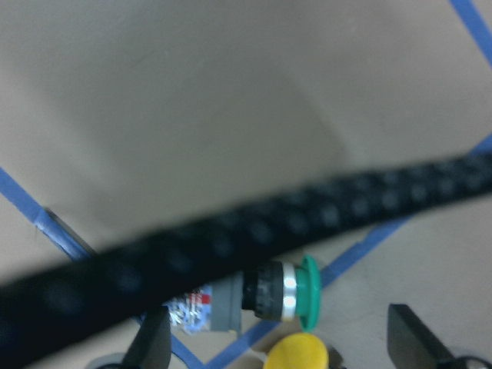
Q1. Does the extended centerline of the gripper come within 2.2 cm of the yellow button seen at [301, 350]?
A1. No

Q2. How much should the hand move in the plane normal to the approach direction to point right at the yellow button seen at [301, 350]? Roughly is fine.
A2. 2 cm right, 4 cm down

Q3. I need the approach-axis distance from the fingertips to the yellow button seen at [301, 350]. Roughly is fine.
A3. 4 cm

